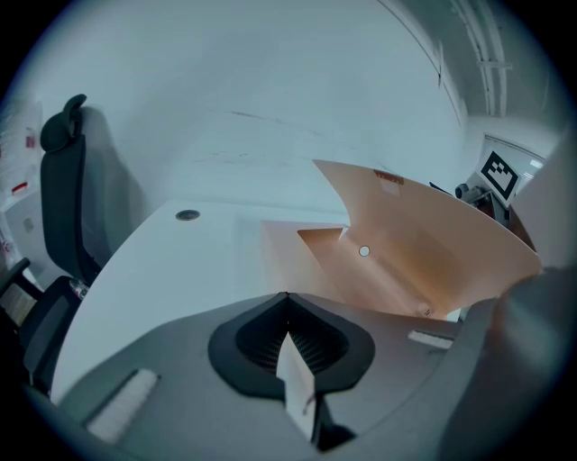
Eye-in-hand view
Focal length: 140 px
**Question:** depth from camera for the point at (164,186)
Measure in mm. No need to be exact. Number only.
**Answer:** 376

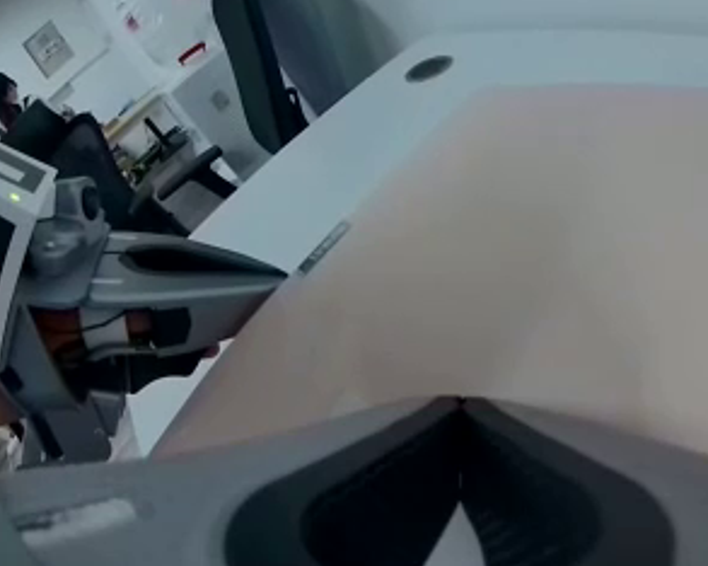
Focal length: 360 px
**Question:** depth from camera for the point at (172,56)
Measure in mm. No need to be exact. Number only.
**Answer:** 1068

